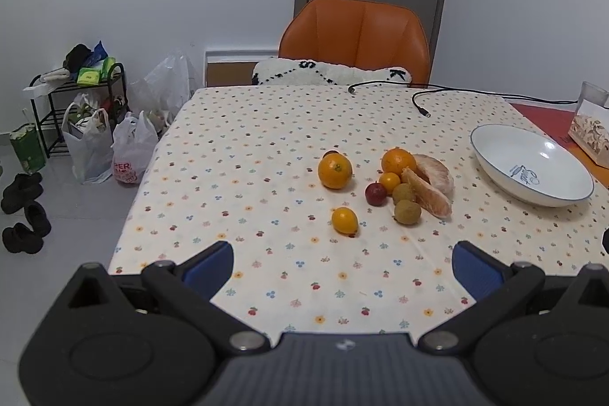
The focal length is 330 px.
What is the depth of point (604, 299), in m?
0.064
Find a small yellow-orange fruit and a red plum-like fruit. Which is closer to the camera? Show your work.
Small yellow-orange fruit: pixel (345, 221), depth ≈ 31.4 cm
Red plum-like fruit: pixel (375, 194), depth ≈ 35.7 cm
Compare the depths: 31.4 < 35.7
Closer: small yellow-orange fruit
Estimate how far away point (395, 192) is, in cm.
36.1
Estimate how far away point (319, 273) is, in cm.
27.5
